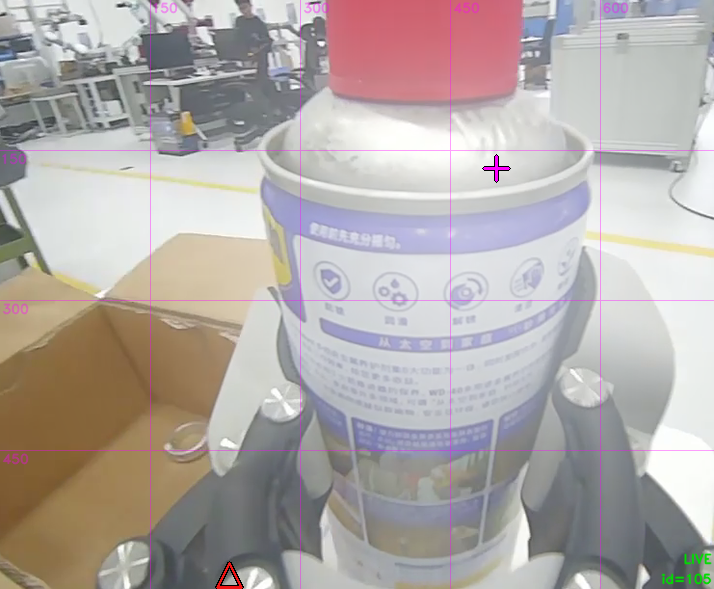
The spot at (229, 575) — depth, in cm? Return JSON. {"value_cm": 6.7}
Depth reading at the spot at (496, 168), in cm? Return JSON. {"value_cm": 7.0}
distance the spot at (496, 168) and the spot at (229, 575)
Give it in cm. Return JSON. {"value_cm": 7.1}
